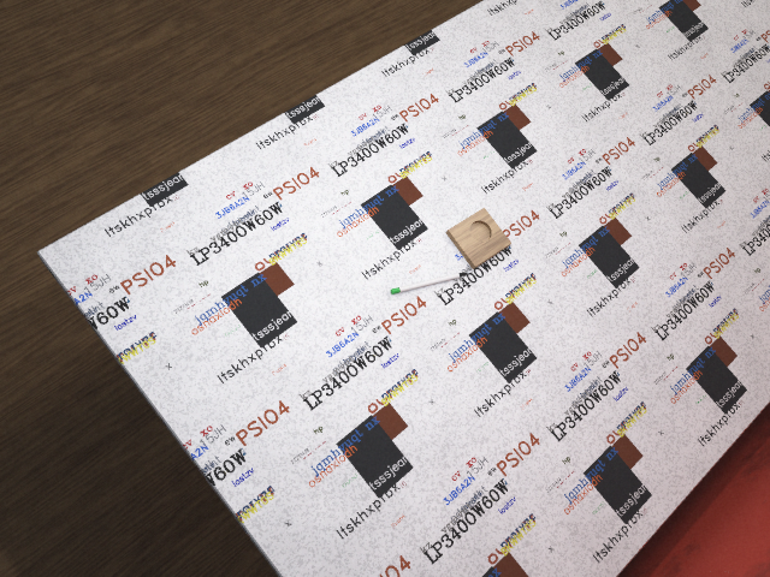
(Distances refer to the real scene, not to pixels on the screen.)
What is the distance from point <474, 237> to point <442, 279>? around 89 mm
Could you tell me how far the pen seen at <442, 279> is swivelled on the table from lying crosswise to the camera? around 19°
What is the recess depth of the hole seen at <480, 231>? around 6 mm
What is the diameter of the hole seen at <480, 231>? around 33 mm
